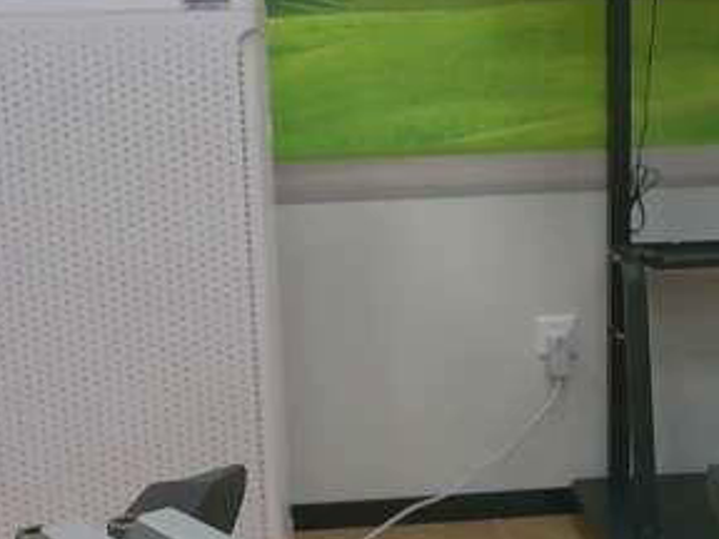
### Using depth, how far is the surface at (575, 535) from the surface at (43, 11)?
Approx. 4.5 ft.

### Find the depth of the surface at (470, 432).
Approx. 6.7 ft.

### Looking at this photo, what's the depth of the surface at (575, 535)?
Approx. 6.5 ft.

### what is distance of the surface at (270, 407) to the camera
Approx. 5.0 ft.

### In this picture, how far from the camera is the surface at (475, 113)?
Approx. 6.4 ft.

